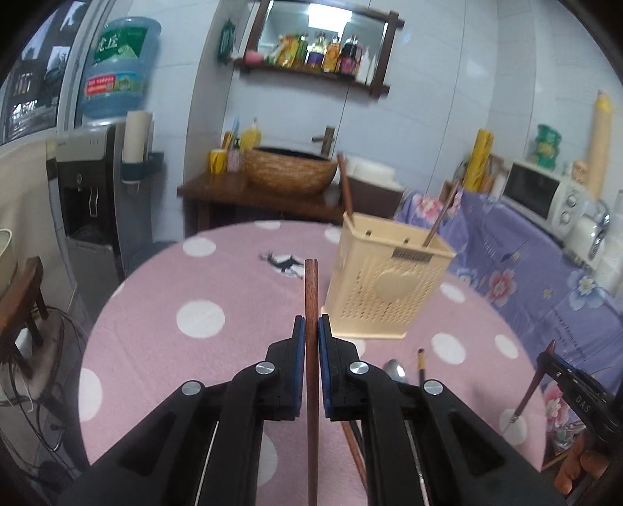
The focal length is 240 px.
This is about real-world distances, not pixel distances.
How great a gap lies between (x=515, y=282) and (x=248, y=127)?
1.376m

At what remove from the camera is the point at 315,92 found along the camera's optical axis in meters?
0.977

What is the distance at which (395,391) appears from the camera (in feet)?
0.203

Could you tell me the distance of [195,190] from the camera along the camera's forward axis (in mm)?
752

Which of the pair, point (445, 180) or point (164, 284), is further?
point (445, 180)

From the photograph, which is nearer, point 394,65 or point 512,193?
point 512,193

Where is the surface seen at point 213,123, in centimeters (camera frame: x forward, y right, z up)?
(90.5, -45.8, 63.7)

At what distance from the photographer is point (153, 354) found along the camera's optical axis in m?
0.224

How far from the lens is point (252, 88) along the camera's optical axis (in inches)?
37.26

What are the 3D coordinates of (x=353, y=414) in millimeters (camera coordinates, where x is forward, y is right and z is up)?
(64, 13, -49)

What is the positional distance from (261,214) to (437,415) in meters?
1.123

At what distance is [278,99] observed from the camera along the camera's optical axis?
3.245ft

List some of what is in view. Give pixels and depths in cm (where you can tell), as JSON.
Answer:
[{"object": "cream utensil basket", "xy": [389, 280], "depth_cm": 27.4}, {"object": "single brown chopstick", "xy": [310, 287]}]

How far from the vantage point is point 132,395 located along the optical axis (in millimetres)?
171

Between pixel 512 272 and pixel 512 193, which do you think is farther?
pixel 512 193

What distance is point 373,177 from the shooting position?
74.3 centimetres

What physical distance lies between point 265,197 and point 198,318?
0.591m

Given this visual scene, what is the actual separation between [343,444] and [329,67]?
4.174ft
